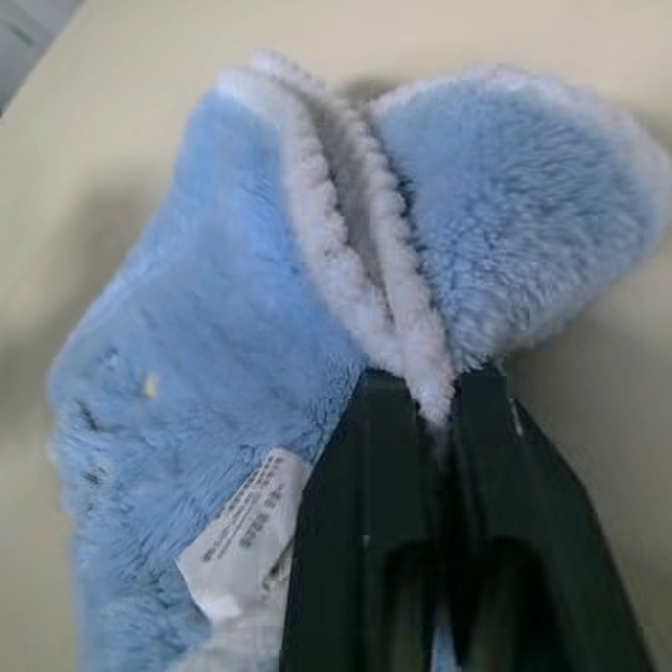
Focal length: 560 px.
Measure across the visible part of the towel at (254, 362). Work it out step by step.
Real size ≈ 12.9 cm
Edge pixels: (73, 563), (519, 70)
Apparent size = sqrt((519 - 73)^2 + (563 - 70)^2) = 665 px
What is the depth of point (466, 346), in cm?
7.7
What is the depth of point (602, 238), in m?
0.08
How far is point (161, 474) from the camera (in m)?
0.12
